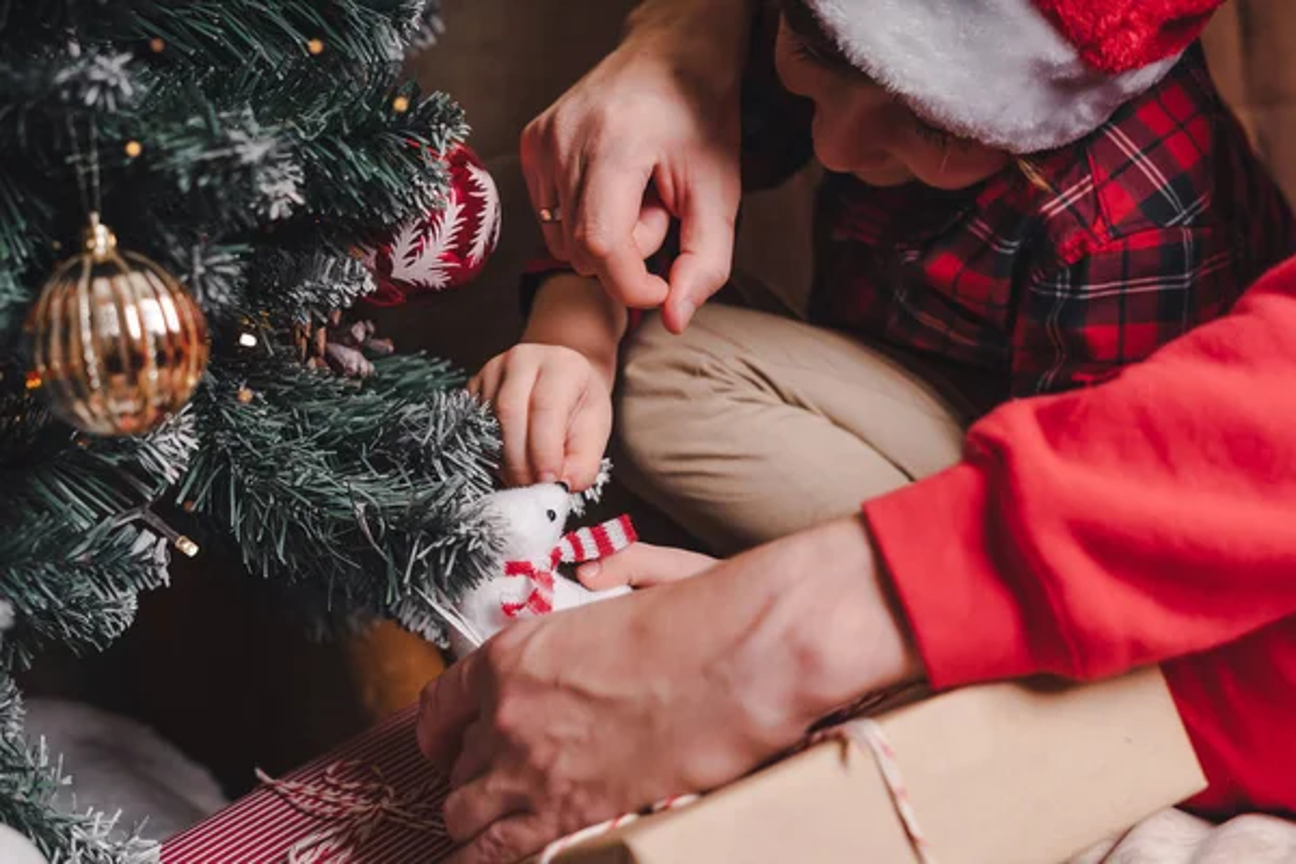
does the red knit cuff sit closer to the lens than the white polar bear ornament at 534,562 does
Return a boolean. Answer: true
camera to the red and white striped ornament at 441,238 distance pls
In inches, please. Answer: 34.1 inches
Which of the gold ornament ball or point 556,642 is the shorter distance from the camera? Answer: the gold ornament ball
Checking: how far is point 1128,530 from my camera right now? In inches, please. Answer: 27.8 inches
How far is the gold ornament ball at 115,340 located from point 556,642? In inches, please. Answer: 9.4 inches
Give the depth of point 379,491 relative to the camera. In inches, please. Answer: 31.5 inches
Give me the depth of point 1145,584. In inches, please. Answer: 28.3 inches
